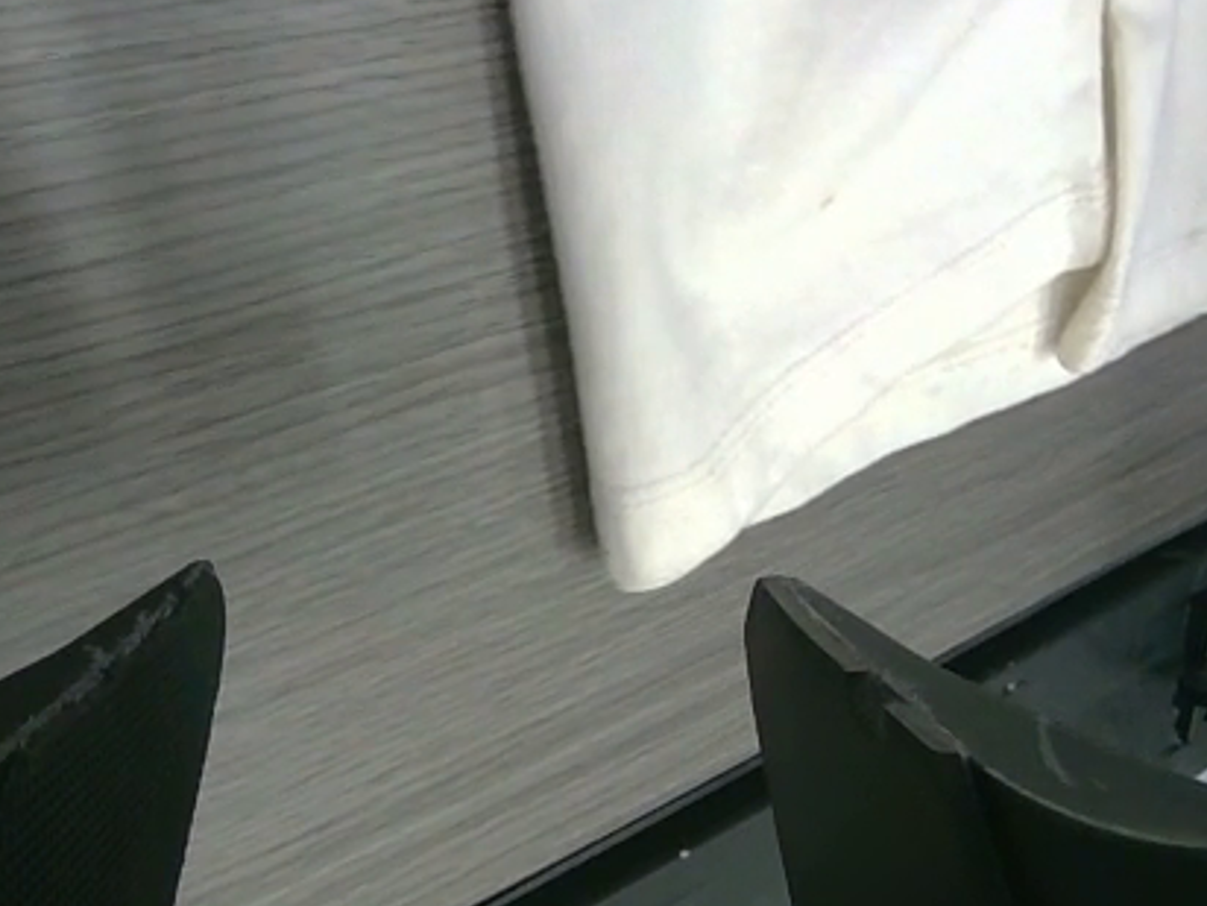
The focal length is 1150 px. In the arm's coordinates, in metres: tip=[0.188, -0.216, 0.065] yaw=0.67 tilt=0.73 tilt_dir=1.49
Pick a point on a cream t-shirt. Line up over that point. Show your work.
Cream t-shirt: pixel (930, 48)
Where the gripper would land: (327, 461)
Error right in the image ≈ 0.131 m
Error up in the image ≈ 0.064 m
Image right, in the arm's axes = (cos(yaw), sin(yaw)) = (cos(0.67), sin(0.67)) = (0.784, 0.621)
Image up, in the arm's axes = (-sin(yaw), cos(yaw)) = (-0.621, 0.784)
Move = error right * image right + error up * image up = 0.131 * (0.784, 0.621) + 0.064 * (-0.621, 0.784) = (0.063, 0.132) m
Target = tip + move = (0.188, -0.216) + (0.063, 0.132) = (0.251, -0.084) m
Distance to move = sqrt(0.063^2 + 0.132^2) = 0.146 m
Lined up to begin with (within 0.02 m)? 0.146 >= 0.02, so no
